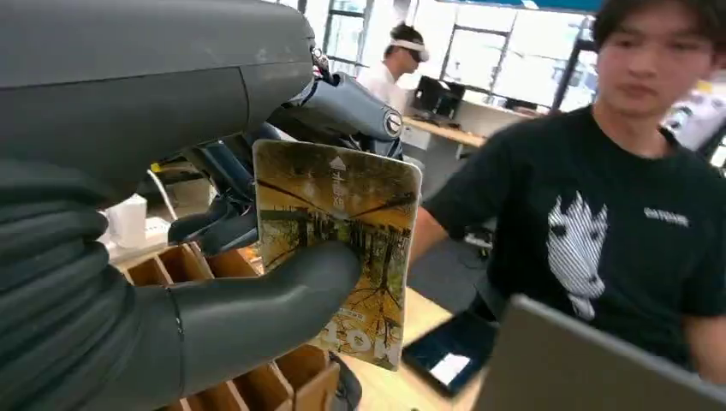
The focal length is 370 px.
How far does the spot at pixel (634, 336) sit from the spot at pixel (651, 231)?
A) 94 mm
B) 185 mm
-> B
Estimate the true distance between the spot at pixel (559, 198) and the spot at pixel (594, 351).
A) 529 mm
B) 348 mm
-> A
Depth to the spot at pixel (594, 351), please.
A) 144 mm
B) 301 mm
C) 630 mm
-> A
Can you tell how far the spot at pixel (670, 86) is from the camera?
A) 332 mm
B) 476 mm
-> B
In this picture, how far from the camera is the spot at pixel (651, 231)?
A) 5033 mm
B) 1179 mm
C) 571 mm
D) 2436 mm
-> C
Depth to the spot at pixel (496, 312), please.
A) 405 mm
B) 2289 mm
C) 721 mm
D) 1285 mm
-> C
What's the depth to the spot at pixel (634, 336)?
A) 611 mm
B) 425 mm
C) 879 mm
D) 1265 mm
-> A
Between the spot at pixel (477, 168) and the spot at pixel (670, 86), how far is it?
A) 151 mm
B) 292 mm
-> B
